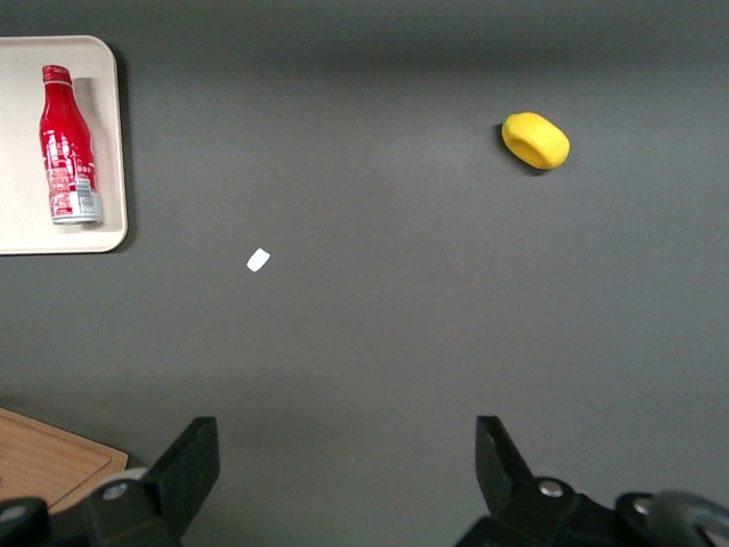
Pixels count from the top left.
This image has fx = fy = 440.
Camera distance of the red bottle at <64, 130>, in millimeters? Depth: 526 mm.
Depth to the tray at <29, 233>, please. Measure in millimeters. Around 575 mm.
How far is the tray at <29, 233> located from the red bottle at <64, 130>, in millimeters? They're about 152 mm apart.
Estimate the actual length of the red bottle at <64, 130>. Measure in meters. I make the red bottle at <64, 130> about 0.191 m.
